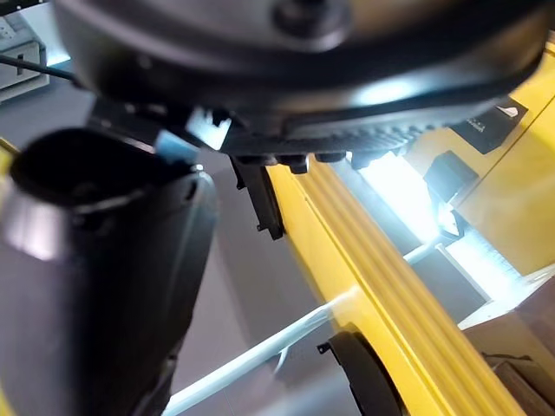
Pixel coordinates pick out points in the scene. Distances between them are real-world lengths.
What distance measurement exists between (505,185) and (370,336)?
2.201 ft

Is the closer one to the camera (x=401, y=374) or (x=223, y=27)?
(x=223, y=27)

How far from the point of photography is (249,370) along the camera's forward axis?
3.073 feet

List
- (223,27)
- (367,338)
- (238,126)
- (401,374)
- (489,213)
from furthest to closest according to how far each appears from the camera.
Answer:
(489,213), (367,338), (401,374), (238,126), (223,27)

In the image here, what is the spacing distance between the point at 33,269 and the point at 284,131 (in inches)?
2.07

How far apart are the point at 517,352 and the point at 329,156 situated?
55.3 cm

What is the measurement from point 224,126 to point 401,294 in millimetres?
185

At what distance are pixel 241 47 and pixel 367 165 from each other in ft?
0.23

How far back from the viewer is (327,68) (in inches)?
1.71

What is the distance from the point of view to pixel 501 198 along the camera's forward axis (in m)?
0.70

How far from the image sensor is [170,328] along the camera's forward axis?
0.213 feet

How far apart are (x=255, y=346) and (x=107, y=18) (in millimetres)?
1068

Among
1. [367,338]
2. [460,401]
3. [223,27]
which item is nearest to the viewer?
[223,27]

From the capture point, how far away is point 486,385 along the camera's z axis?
0.550 ft

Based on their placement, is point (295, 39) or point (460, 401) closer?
point (295, 39)

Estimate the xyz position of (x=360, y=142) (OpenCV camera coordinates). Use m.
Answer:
(0.020, -0.019, 0.068)

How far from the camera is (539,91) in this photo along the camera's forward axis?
504 mm

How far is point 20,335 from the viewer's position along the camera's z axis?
4.9cm

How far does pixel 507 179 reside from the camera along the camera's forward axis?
0.66 meters

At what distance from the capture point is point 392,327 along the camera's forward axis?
7.50 inches

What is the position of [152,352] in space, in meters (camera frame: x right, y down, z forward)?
(-0.030, 0.032, 0.061)

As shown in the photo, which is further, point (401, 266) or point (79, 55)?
point (401, 266)

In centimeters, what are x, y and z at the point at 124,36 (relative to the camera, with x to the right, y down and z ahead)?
(-2.4, -2.7, 4.0)
